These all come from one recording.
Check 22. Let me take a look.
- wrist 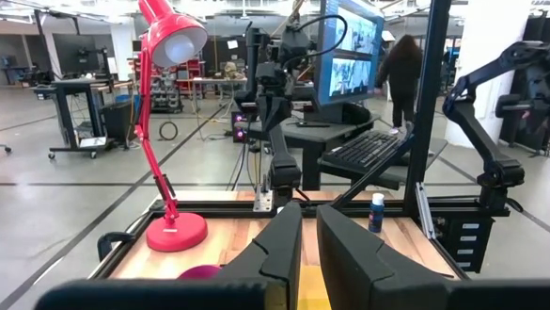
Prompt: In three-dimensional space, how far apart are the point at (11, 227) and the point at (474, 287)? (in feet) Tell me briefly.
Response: Close to 8.7 ft.

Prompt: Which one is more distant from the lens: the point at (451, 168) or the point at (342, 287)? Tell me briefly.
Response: the point at (451, 168)

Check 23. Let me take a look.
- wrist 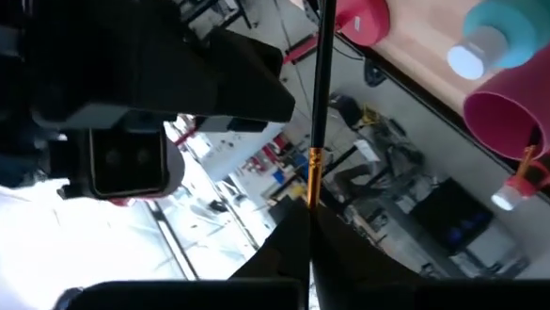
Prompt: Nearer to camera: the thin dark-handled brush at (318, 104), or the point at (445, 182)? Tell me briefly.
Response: That would be the thin dark-handled brush at (318, 104).

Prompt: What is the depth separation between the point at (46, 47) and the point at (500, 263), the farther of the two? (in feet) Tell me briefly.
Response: Depth difference is 9.0 ft.

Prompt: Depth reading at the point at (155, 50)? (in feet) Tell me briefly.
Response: About 0.3 ft from the camera.

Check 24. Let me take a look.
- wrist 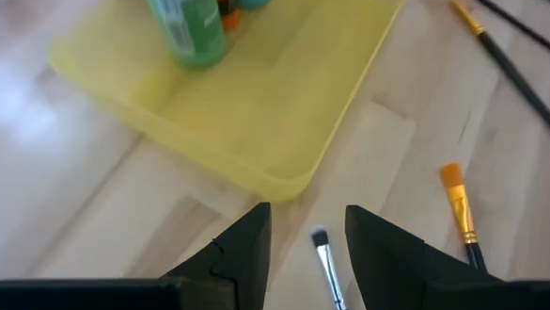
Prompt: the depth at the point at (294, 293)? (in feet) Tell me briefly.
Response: The depth is 0.6 ft.

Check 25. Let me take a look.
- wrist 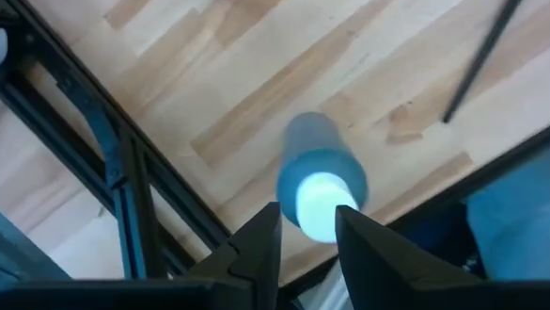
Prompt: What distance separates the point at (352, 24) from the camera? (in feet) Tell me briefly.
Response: It's 0.9 ft away.

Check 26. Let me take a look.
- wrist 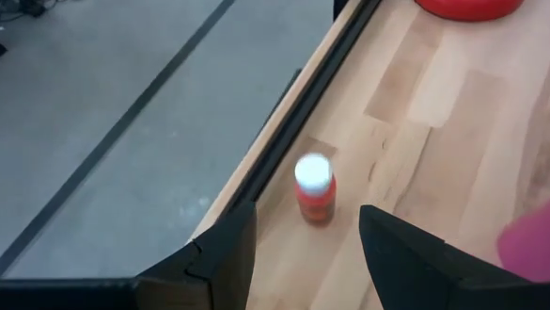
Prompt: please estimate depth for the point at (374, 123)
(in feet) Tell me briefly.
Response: The point at (374, 123) sits about 1.1 ft away.

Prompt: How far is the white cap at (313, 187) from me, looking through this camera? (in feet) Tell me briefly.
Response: Somewhere near 0.7 ft.

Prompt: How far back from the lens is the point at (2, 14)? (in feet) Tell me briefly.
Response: It's about 6.9 ft away.

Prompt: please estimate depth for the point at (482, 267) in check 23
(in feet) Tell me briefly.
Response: 8.8 ft from the camera.

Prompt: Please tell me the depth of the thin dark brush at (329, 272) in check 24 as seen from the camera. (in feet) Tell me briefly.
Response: Around 0.6 ft.

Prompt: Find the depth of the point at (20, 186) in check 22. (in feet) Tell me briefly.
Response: The point at (20, 186) in check 22 sits about 8.1 ft away.

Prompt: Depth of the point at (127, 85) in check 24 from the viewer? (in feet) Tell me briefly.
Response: Its depth is about 0.8 ft.

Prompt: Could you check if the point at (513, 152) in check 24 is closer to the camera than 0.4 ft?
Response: No

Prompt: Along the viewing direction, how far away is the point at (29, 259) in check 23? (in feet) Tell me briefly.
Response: It's roughly 9.1 ft from the lens.

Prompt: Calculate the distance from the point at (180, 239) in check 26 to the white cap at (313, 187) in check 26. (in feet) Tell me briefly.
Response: That's roughly 3.7 ft.

